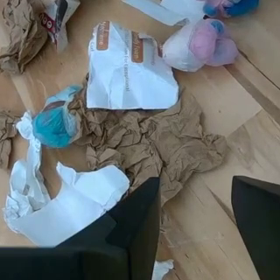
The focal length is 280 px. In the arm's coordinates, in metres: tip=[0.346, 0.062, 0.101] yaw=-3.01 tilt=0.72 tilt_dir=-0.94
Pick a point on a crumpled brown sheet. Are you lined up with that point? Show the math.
Crumpled brown sheet: at (150, 141)
Spot straight below the gripper: (241, 199)
Error right in the picture ≈ -0.069 m
Error up in the picture ≈ 0.048 m
Picture right, in the arm's axes = (cos(yaw), sin(yaw)) = (cos(-3.01), sin(-3.01)) = (-0.991, -0.131)
Picture up, in the arm's axes = (-sin(yaw), cos(yaw)) = (0.131, -0.991)
Move = error right × picture right + error up × picture up = -0.069 × (-0.991, -0.131) + 0.048 × (0.131, -0.991) = (0.075, -0.039) m
Target = tip + move = (0.346, 0.062) + (0.075, -0.039) = (0.421, 0.023) m
Length of the move = √(0.075² + (-0.039)²) = 0.085 m
Lined up (within 0.02 m)? 0.085 ≥ 0.02, so no
